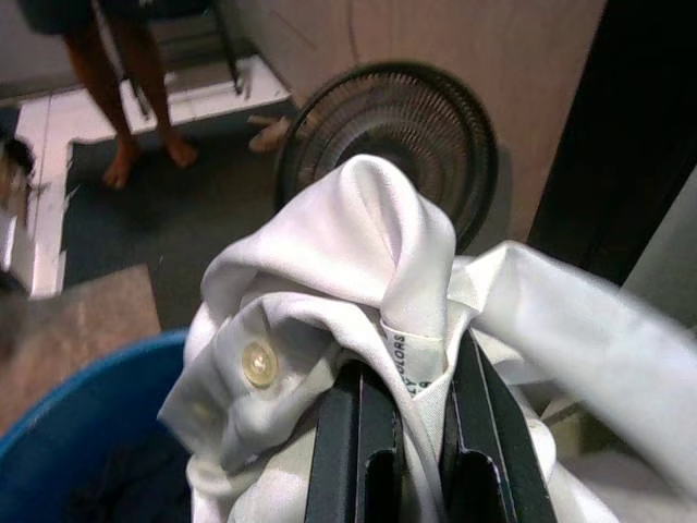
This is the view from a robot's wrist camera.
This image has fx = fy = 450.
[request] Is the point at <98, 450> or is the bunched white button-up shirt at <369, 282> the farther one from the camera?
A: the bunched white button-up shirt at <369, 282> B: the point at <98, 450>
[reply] B
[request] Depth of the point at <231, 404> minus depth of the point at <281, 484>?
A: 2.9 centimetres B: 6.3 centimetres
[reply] A
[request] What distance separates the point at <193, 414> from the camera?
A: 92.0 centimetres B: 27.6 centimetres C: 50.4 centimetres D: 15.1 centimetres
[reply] D
